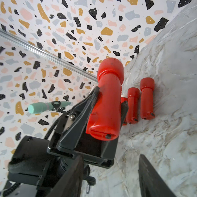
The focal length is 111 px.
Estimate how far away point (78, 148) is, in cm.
15.0
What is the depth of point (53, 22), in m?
0.560
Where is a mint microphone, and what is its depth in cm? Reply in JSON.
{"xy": [45, 107], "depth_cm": 49.7}
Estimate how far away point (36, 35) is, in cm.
65.0
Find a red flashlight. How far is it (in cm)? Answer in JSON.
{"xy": [109, 80], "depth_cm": 15.4}
